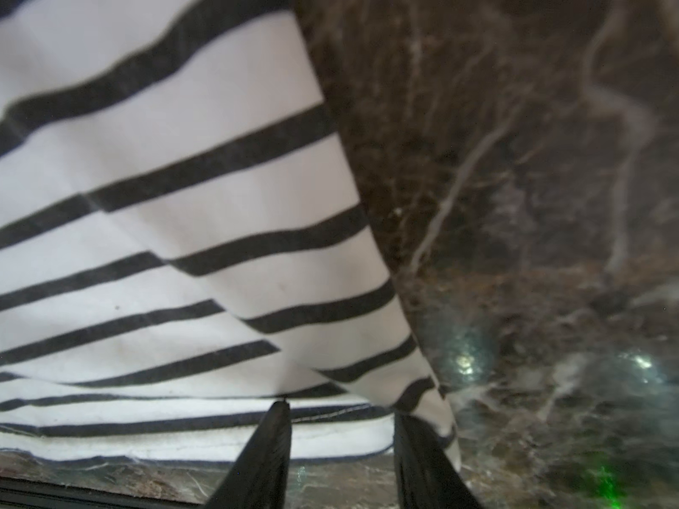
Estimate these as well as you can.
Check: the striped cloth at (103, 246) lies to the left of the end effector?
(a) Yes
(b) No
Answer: a
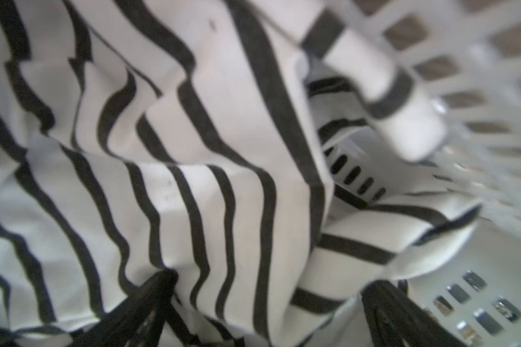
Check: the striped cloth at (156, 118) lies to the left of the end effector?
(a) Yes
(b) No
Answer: a
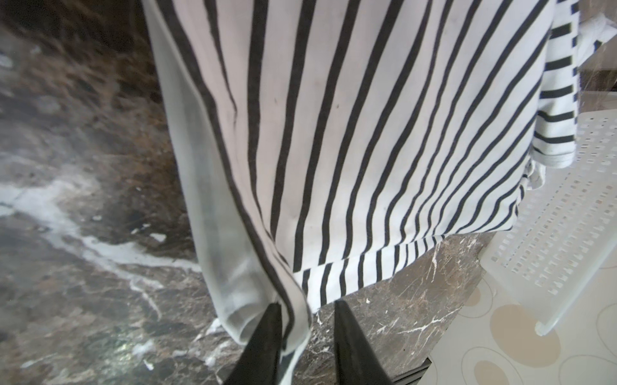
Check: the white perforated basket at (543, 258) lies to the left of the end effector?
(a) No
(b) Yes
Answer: a
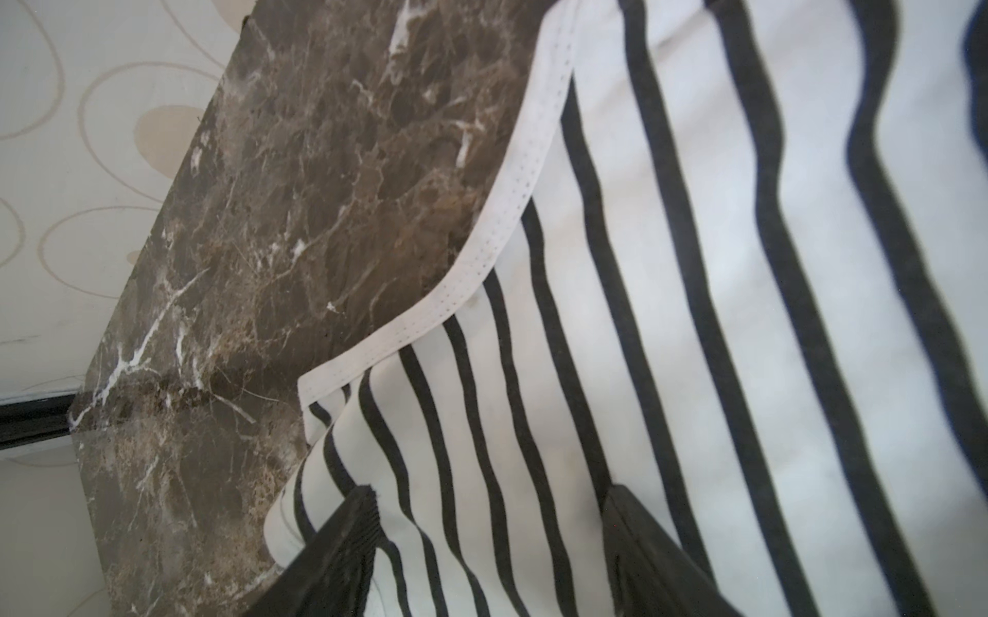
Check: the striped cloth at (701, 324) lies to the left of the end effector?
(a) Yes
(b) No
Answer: b
